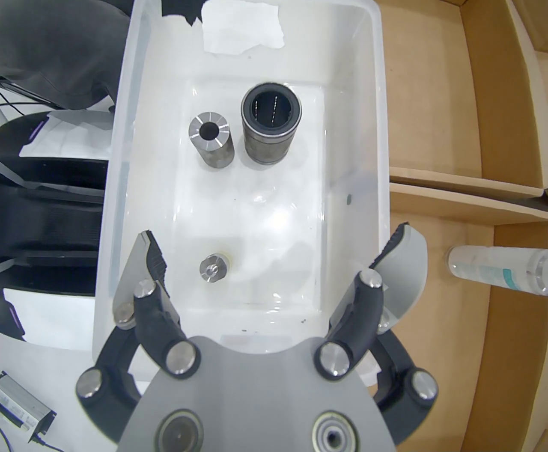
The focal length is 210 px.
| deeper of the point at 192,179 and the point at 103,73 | the point at 103,73 |
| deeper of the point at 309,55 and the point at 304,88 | the point at 304,88 |
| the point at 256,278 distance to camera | 23.1cm |
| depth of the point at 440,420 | 22.4cm |
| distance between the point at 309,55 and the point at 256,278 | 24.7cm |
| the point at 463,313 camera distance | 23.2cm |
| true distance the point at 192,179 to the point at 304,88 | 17.6cm |
